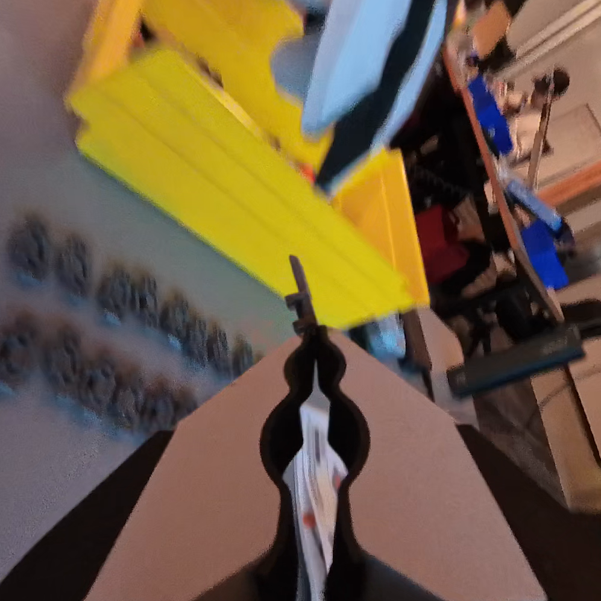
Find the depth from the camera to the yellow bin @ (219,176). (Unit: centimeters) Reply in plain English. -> The z-distance from the camera to the yellow bin @ (219,176) is 33.6 centimeters.
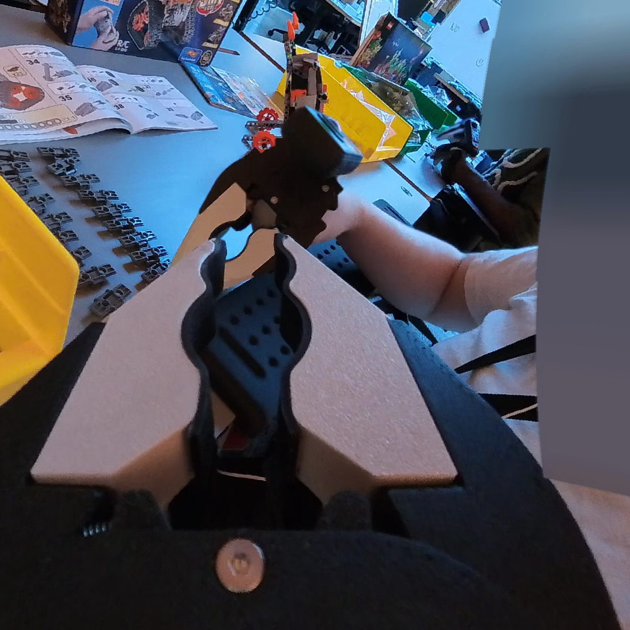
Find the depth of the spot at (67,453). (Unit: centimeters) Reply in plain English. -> The z-distance from the camera to the spot at (67,453) is 6.4 centimeters.
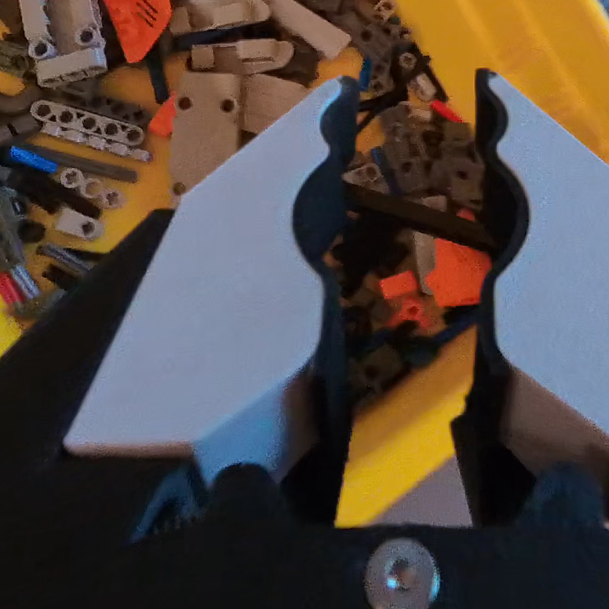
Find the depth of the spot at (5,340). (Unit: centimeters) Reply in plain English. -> The z-distance from the camera to the spot at (5,340) is 23.4 centimeters.
